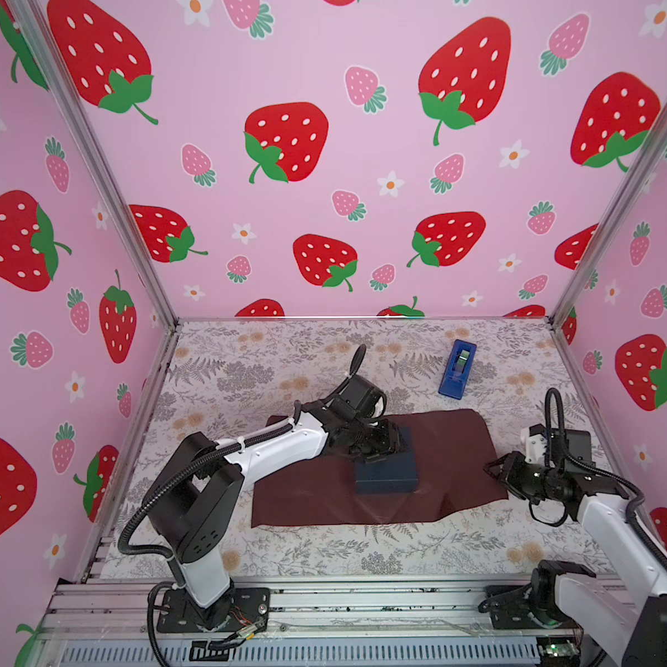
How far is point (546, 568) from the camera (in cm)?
68.5
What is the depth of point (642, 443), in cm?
92.8
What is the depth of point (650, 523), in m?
0.903
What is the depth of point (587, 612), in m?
0.567
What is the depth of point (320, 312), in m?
1.262
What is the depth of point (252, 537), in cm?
84.2
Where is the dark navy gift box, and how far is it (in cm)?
(381, 477), 84.1 cm
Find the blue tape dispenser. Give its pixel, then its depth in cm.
(454, 378), 102.0 cm
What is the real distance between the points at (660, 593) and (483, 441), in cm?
50.7
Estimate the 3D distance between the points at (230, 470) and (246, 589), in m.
0.432
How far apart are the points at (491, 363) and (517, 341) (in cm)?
12.5
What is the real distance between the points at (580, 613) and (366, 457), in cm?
39.9
